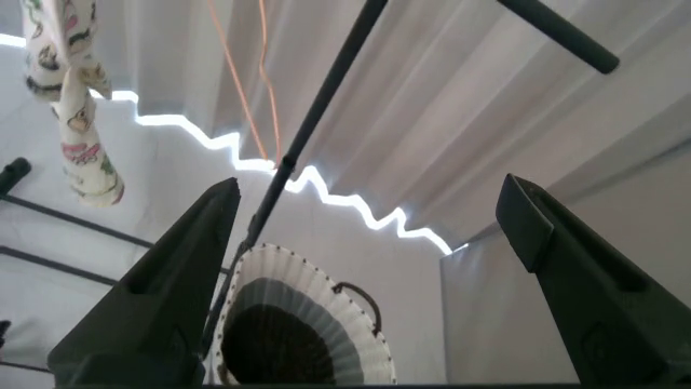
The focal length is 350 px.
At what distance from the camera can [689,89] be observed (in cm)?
96.9

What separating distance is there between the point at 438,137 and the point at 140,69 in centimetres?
113.7

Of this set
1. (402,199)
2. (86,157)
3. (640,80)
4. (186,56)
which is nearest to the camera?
(86,157)

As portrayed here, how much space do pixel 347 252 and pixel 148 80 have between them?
102.4 cm

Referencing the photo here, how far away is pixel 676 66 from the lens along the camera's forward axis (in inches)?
36.57

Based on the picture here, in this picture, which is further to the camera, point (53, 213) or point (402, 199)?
point (402, 199)

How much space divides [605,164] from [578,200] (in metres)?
0.144

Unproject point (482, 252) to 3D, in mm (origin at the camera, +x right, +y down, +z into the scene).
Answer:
(595, 250, 1490)

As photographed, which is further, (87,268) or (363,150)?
(363,150)

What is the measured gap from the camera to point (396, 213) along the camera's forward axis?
5.427 feet

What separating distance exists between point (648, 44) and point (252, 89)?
119.0cm

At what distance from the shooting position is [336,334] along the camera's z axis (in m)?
0.946

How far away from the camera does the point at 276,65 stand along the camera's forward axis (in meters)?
1.157

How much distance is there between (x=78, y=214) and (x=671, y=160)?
5.878ft

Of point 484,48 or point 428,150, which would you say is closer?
point 484,48

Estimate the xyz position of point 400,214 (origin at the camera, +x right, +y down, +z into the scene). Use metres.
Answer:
(0.270, 0.098, 1.660)

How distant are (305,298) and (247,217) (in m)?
0.508

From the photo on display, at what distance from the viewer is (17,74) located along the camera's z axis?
3.903 ft

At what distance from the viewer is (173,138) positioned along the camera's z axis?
133.6 centimetres

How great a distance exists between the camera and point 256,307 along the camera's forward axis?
1.004 meters

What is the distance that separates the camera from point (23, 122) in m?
1.133

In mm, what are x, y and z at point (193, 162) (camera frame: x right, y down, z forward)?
(-569, -119, 1331)

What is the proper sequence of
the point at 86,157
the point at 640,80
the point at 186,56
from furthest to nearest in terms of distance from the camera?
the point at 186,56, the point at 640,80, the point at 86,157
